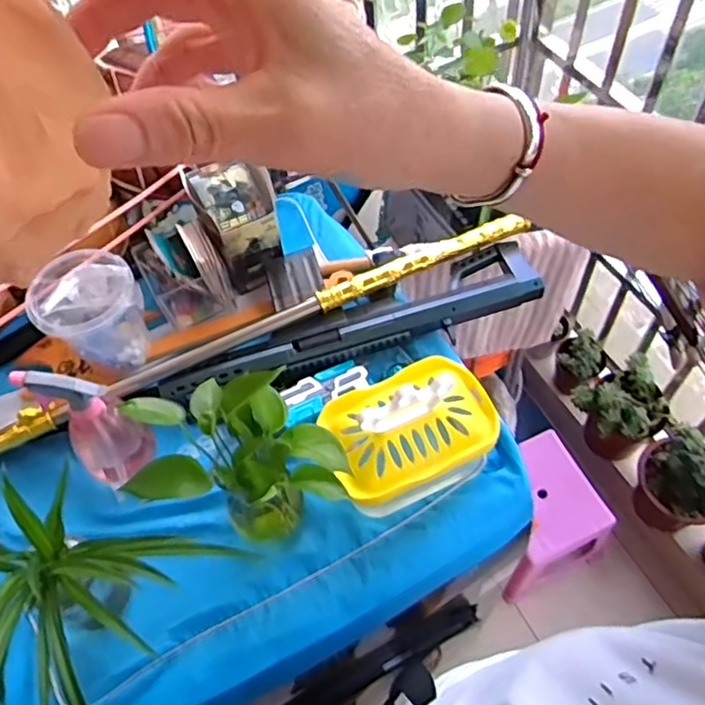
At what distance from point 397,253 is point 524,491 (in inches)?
14.18

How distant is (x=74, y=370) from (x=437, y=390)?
19.69 inches

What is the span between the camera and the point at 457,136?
0.717ft

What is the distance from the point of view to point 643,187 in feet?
0.92

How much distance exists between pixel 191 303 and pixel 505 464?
1.538 ft

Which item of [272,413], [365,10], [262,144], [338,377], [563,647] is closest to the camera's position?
[262,144]

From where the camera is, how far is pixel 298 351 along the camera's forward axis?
2.630 ft

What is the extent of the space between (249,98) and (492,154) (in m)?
0.09

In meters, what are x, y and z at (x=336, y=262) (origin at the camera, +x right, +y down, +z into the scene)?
(-0.023, -0.127, 0.909)

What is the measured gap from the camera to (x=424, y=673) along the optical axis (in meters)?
0.52

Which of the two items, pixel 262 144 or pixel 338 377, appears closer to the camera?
pixel 262 144

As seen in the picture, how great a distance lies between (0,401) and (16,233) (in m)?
0.72

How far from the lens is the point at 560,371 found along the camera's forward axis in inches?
61.41

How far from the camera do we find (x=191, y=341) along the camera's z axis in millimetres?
860

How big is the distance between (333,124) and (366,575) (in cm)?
57.0

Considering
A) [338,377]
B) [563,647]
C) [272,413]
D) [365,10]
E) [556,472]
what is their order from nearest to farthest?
[563,647] < [272,413] < [338,377] < [365,10] < [556,472]

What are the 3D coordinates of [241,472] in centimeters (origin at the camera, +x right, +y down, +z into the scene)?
(-10.1, 10.9, 58.2)

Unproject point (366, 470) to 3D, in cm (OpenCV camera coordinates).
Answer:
(1.5, 12.0, 64.9)

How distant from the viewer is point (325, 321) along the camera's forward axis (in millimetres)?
821

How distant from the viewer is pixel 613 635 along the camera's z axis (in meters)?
0.34

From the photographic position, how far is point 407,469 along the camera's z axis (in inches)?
25.63

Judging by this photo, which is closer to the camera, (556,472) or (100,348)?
(100,348)
